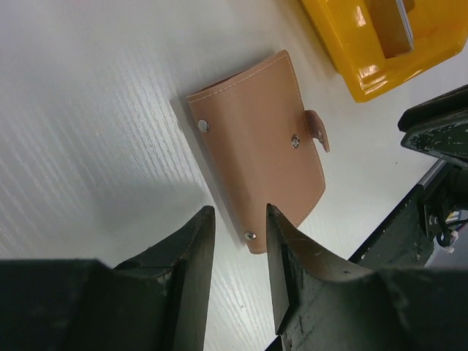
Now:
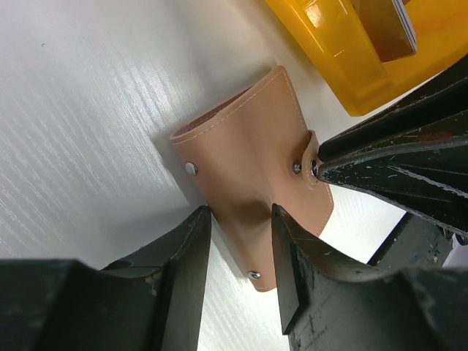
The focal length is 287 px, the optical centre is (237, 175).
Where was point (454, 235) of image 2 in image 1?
[435, 238]
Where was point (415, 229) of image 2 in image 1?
[402, 225]
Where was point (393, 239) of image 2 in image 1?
[383, 230]
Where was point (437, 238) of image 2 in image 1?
[420, 237]
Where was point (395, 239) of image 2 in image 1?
[384, 231]
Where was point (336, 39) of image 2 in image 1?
[350, 32]
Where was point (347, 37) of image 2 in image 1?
[359, 32]
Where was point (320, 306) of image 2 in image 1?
on the gripper
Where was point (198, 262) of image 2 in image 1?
on the gripper
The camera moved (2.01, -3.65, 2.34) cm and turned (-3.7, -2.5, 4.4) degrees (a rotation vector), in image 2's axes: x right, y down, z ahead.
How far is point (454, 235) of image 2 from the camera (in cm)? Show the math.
Same point in image 1: (435, 238)
Lens distortion: small
Corrected for the turn = (435, 238) rotated by (3.7, 2.5, -4.4) degrees = (456, 204)
Parallax in y = 204 - 235 = -31 px
Pixels from centre = 204 - 175 = 29 px
Depth = (focal length * move down - pixels from centre * move ahead) / parallax = (287 * (-3.65) - 29 * 2.34) / (-31) = (-1047.55 - 67.86) / (-31) = -1115.41 / (-31) = 36.0 cm
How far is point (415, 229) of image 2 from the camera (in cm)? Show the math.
Same point in image 1: (402, 225)
Lens distortion: small
Corrected for the turn = (402, 225) rotated by (3.7, 2.5, -4.4) degrees = (420, 194)
Parallax in y = 194 - 229 = -35 px
Pixels from centre = 194 - 175 = 19 px
Depth = (focal length * move down - pixels from centre * move ahead) / parallax = (287 * (-3.65) - 19 * 2.34) / (-35) = (-1047.55 - 44.46) / (-35) = -1092.01 / (-35) = 31.2 cm
